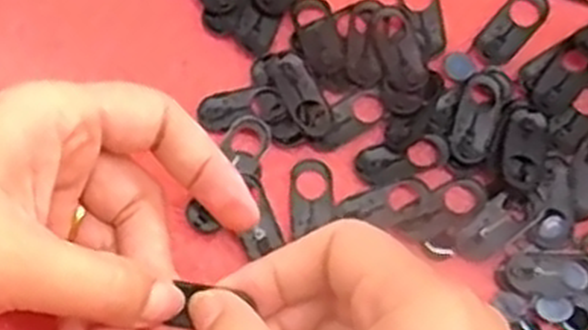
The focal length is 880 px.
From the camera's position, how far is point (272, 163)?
0.988ft

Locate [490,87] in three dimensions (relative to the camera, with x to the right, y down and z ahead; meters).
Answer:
(0.066, -0.026, 0.315)

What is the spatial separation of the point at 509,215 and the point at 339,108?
66 mm

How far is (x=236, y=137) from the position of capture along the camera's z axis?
300 mm

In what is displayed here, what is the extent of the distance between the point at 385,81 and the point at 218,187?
0.259 feet

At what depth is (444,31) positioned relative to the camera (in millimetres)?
324

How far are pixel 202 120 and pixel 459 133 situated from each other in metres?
0.086

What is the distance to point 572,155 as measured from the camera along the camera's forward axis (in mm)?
314

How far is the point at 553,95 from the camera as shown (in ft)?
1.050

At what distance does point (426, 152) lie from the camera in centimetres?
30.6

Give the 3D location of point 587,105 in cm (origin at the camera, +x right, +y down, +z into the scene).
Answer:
(10.0, -2.0, 32.4)

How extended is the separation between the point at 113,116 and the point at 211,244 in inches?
2.47

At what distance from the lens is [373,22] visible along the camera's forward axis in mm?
320

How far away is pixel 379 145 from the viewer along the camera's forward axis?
0.308m

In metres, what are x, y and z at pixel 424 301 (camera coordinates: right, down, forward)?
(0.033, 0.035, 0.228)

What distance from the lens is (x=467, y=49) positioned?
1.061 ft
